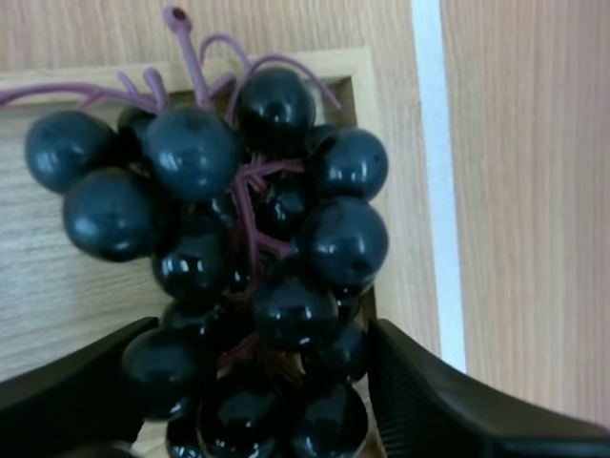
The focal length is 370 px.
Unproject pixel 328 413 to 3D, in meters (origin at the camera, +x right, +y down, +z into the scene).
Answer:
(0.005, 0.044, 0.090)

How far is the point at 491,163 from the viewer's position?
0.156 meters

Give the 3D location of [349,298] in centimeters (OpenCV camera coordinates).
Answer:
(1.1, 1.8, 10.1)

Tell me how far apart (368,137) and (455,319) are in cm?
10.6

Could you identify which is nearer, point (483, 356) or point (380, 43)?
point (380, 43)

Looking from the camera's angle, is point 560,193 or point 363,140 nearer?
point 363,140

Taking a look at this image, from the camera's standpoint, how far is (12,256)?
0.115 meters

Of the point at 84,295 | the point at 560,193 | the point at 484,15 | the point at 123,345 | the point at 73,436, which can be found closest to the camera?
the point at 73,436

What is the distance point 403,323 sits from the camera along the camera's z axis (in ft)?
0.520

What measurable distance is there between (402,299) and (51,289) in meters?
0.129

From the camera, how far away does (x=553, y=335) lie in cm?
17.8

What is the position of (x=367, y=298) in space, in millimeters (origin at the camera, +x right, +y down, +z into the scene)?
(21, 23, 132)

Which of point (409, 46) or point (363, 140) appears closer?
point (363, 140)

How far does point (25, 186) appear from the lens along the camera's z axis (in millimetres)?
112

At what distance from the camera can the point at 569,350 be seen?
18.2cm

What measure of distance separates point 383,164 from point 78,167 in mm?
72

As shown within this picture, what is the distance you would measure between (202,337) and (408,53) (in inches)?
4.94

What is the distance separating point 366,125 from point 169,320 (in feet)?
0.266

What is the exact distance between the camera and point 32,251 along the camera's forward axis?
0.116m

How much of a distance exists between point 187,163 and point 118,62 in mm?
71

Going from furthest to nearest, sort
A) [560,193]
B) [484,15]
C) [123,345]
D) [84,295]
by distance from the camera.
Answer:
1. [560,193]
2. [484,15]
3. [84,295]
4. [123,345]

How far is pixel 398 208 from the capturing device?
15.0 cm

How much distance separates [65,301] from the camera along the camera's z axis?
0.394ft
